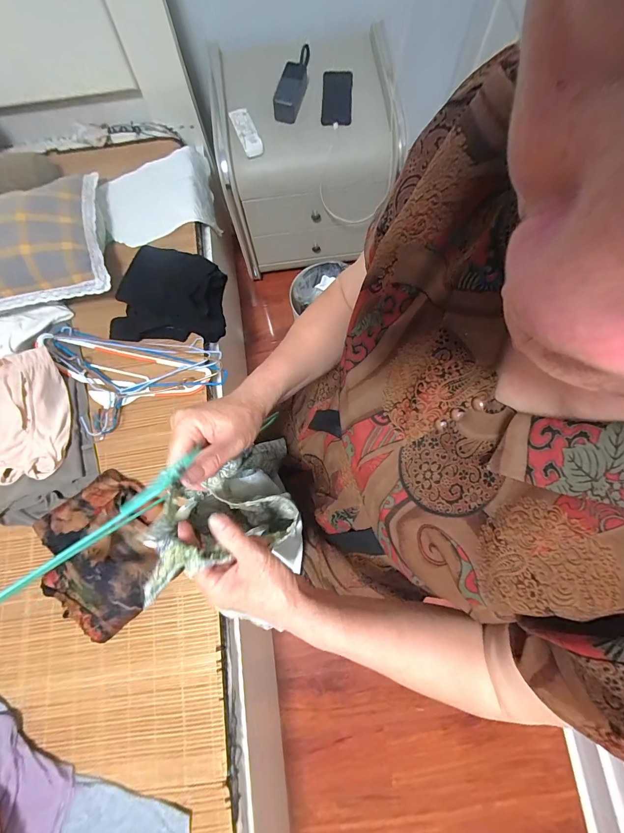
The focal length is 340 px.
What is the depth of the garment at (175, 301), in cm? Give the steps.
Endpoints: (115, 293), (224, 293)
Real size ≈ 25.0 cm
Size in the image = 224 - 115 = 109 px
Depth = focal length × real size / size in the image = 340 × 25.0 / 109 = 78.0 cm
